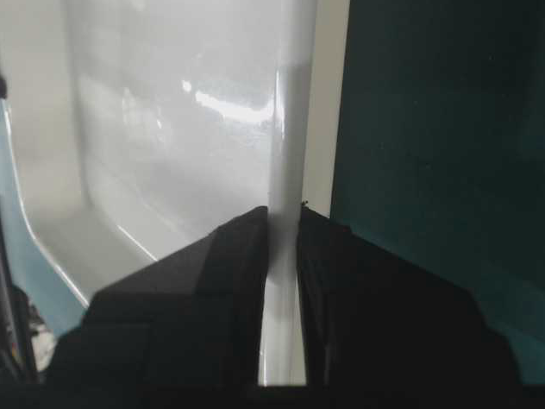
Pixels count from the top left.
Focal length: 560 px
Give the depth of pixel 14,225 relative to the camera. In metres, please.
0.603 metres
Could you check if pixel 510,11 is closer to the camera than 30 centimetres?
yes
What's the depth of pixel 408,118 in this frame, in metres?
0.158 metres
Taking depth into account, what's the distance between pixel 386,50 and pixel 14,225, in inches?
21.5 inches
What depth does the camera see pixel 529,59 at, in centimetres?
12.8 centimetres
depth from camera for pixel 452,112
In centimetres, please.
14.7 centimetres
